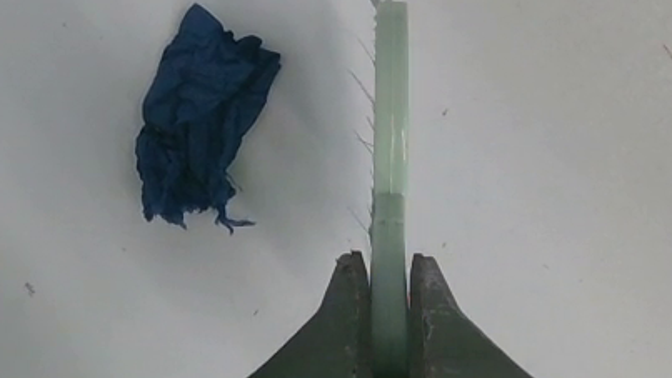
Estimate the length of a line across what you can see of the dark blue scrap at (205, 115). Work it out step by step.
Physical size ≈ 10.1 cm
Opposite edges: (188, 212), (222, 25)
Size in the image = sqrt((222 - 188)^2 + (212 - 25)^2) = 190 px
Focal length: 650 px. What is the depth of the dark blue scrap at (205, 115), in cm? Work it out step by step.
Depth = focal length * physical size / size in the image = 650 * 10.1 / 190 = 34.6 cm
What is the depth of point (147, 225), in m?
0.367
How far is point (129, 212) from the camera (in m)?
0.366
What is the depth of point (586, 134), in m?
0.342
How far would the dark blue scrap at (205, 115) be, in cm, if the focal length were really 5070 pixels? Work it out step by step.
Depth = focal length * physical size / size in the image = 5070 * 10.1 / 190 = 269.5 cm
